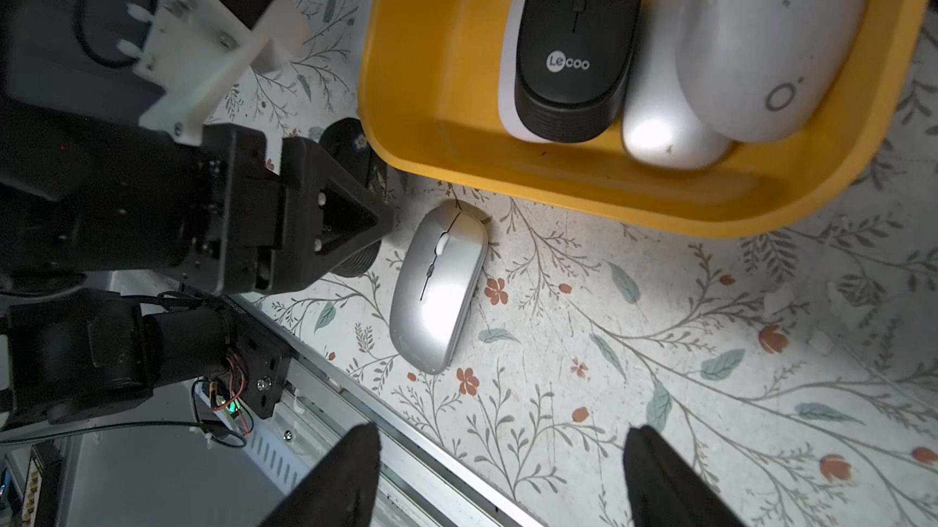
1. Which way, left or right in the camera's view, would the grey mouse @ (443,262) move if kicked on the side turned away from the white mouse @ (772,8)?
[A] right
[B] left
[A] right
2. To drag the grey mouse @ (443,262) away from the white mouse @ (772,8), should I pull it rightward in the picture?
[A] no
[B] yes
[A] no
3. Reading the picture downward from its upper edge, which comes last, the black mouse @ (577,29) or the grey mouse @ (443,262)?
[A] the grey mouse
[B] the black mouse
[A] the grey mouse
